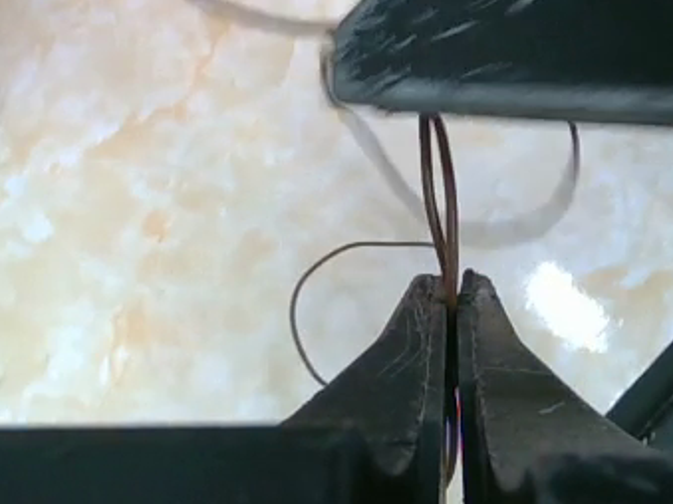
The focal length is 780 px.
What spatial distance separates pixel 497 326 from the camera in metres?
0.11

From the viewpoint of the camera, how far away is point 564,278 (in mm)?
362

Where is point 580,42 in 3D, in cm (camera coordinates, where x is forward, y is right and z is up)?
(10.0, 3.3, 2.8)

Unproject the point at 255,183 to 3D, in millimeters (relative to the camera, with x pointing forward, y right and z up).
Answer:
(387, -39, 34)

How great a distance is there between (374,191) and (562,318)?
109 millimetres

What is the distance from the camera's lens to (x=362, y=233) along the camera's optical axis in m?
0.38

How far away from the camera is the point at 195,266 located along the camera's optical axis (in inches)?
14.91

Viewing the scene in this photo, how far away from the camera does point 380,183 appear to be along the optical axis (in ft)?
1.25

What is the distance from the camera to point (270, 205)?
0.38 m

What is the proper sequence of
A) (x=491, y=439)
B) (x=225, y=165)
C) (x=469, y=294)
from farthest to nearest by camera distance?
(x=225, y=165)
(x=469, y=294)
(x=491, y=439)

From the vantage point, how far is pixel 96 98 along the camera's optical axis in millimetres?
406

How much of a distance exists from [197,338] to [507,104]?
282mm

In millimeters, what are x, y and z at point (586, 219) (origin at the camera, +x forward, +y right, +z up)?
(368, 122, 16)

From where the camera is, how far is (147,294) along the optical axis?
377 millimetres

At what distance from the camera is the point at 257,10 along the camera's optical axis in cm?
41.3

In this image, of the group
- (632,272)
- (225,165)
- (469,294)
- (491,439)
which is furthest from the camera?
(225,165)

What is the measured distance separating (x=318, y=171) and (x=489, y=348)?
290 mm

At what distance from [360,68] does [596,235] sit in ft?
0.90

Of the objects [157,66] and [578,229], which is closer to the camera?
[578,229]

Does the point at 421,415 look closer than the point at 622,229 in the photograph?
Yes

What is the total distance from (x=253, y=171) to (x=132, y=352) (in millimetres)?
100

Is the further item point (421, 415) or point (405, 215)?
point (405, 215)

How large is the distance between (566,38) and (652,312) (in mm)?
284
